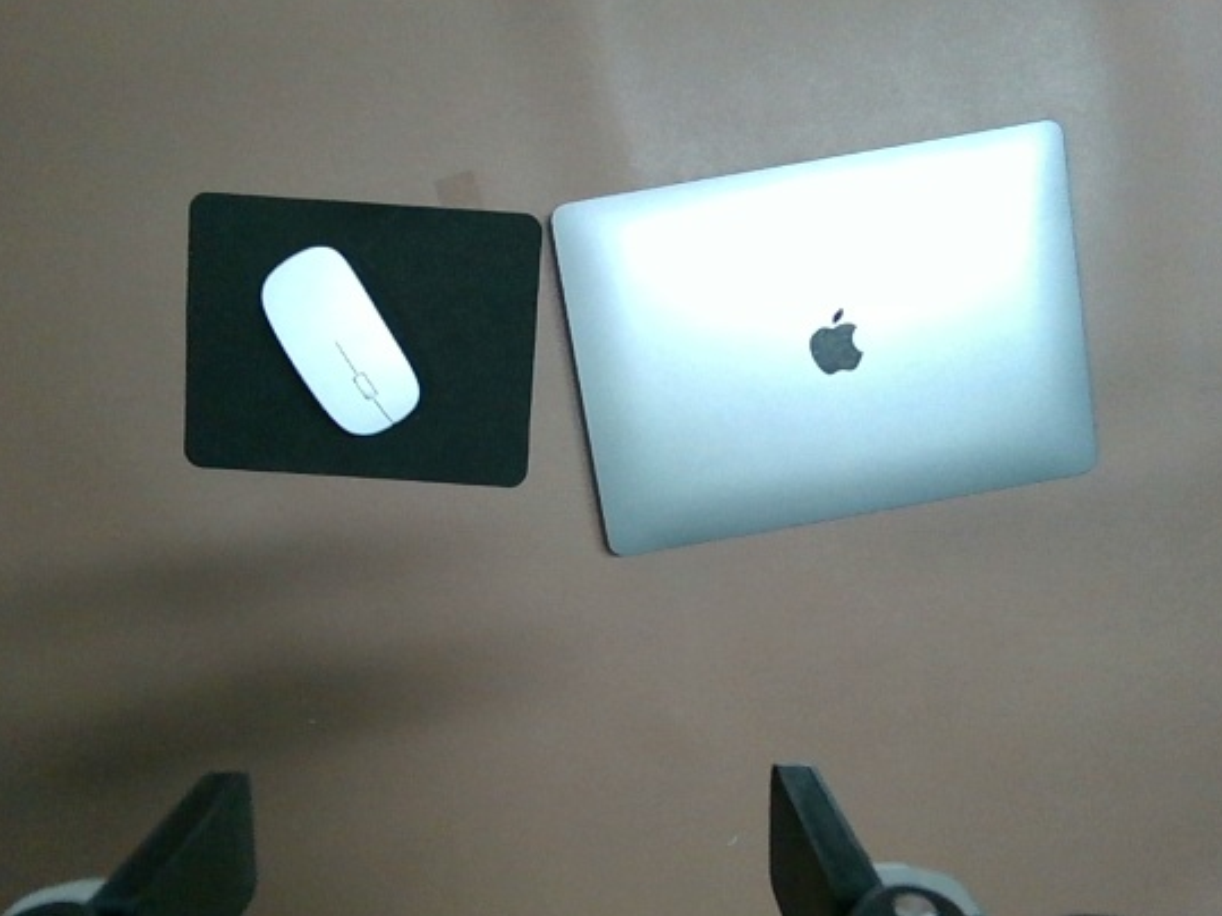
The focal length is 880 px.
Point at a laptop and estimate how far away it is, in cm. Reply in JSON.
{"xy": [824, 338], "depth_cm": 51.9}
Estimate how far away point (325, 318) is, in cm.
49.6
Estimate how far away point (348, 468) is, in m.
0.529
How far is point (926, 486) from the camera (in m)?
0.531
